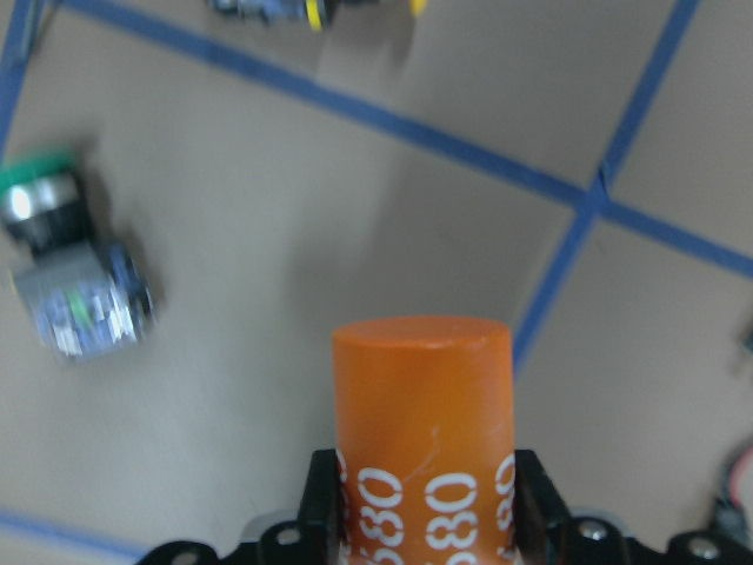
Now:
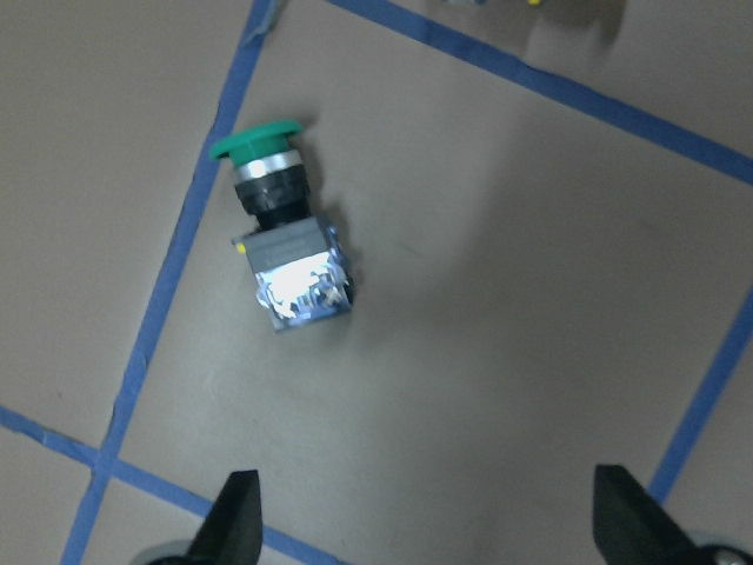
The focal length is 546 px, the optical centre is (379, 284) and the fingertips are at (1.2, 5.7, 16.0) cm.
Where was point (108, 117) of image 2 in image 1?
out of view
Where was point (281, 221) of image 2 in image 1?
[55, 255]
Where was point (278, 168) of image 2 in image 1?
[47, 206]
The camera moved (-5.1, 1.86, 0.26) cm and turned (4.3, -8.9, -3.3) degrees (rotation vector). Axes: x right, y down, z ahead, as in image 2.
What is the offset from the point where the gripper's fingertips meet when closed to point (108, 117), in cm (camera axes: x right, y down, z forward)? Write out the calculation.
Match in image 1: out of view, so can't triangulate
Estimated depth ≈ 24.0 cm
Right of the camera = (x − centre x) × depth / focal length = (108 − 379) × 24.0 / 546 = -11.9 cm
Down from the camera = (y − centre y) × depth / focal length = (117 − 284) × 24.0 / 546 = -7.3 cm
From the fingertips = (right, down, depth) − fingertips = (-11.9, -7.3, 24.0) − (1.2, 5.7, 16.0) = (-13.1, -13.0, 8.0) cm
Would the fingertips close on that exact spot? no
